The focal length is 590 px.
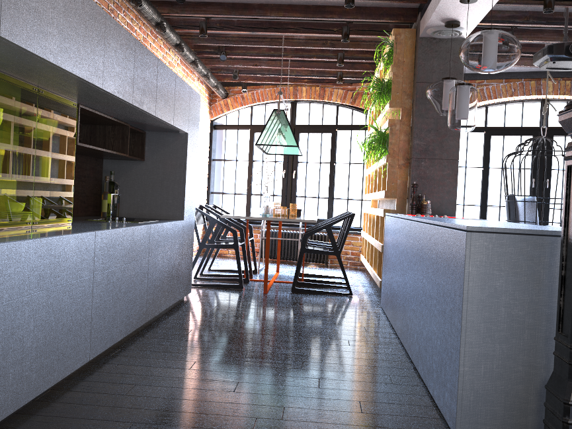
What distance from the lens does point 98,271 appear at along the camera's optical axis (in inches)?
119

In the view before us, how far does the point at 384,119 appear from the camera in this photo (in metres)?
6.14

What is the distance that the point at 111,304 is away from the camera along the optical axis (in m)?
3.24

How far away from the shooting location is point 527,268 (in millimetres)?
2269

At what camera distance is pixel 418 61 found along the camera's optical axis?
518cm

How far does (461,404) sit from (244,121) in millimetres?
44079

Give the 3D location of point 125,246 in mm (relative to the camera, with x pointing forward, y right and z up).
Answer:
(3426, -936, -189)

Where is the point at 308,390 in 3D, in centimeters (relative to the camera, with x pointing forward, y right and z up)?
(281, 11, -84)

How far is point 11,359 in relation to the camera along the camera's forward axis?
220cm

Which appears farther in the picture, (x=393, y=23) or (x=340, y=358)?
(x=393, y=23)

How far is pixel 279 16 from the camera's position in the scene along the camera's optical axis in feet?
17.8

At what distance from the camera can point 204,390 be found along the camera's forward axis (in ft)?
9.00

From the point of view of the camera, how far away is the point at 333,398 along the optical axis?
273 cm

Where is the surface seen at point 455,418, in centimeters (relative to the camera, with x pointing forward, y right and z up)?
(230, 66, -80)

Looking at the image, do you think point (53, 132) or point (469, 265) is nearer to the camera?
point (469, 265)

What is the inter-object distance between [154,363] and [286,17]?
356 centimetres

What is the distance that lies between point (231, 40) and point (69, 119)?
11.5ft

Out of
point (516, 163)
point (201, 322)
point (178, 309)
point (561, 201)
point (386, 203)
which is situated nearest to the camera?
point (201, 322)

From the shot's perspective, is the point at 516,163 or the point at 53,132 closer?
the point at 53,132

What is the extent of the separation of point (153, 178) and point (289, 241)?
12.9 feet

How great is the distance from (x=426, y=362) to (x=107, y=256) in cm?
175

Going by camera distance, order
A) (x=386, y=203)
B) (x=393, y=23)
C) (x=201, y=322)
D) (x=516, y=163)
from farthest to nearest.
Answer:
(x=516, y=163) → (x=386, y=203) → (x=393, y=23) → (x=201, y=322)

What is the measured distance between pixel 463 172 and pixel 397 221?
4182cm
